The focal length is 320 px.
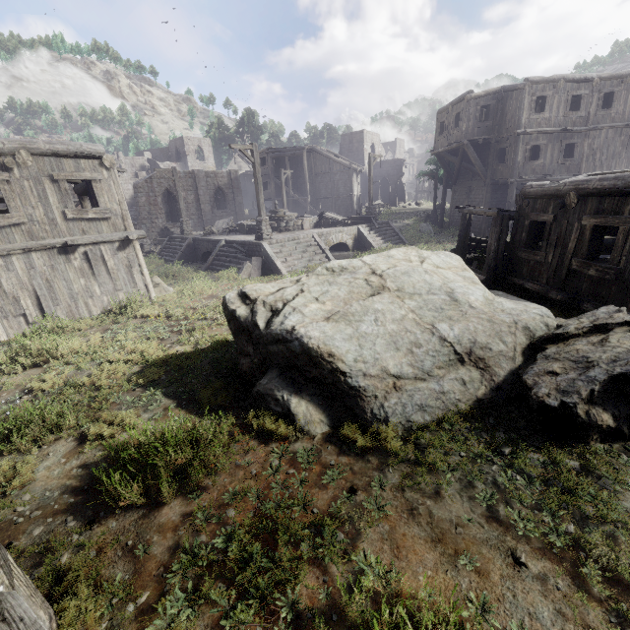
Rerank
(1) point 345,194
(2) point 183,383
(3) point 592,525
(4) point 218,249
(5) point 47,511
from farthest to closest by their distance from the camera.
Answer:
(1) point 345,194, (4) point 218,249, (2) point 183,383, (5) point 47,511, (3) point 592,525

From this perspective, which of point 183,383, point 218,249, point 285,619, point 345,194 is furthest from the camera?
point 345,194

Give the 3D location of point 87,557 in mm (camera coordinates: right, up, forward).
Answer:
(-2464, -2624, 3406)

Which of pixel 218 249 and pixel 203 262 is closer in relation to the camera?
pixel 218 249

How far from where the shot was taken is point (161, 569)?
3.28 m

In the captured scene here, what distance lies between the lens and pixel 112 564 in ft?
11.0

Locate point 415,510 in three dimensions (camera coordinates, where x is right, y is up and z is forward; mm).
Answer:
(1189, -2302, 3711)

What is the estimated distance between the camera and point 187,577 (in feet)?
10.3

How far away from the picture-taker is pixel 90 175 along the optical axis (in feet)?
34.9

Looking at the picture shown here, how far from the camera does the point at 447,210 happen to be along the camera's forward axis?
4506cm

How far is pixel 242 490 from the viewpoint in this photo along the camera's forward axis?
4008 mm

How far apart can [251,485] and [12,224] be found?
11.2m

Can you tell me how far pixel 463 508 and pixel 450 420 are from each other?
4.89 ft

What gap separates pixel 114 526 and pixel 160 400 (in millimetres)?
2606

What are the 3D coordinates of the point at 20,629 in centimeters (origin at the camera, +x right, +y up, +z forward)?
(-225, -240, 240)

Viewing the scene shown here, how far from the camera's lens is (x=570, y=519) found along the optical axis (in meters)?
3.45

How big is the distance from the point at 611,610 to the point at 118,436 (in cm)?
642

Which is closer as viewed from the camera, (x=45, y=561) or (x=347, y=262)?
(x=45, y=561)

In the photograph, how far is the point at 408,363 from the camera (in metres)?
5.32

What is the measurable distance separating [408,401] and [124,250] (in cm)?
1162

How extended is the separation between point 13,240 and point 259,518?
37.8 feet

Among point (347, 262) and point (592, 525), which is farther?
point (347, 262)

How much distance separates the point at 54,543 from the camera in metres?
3.59
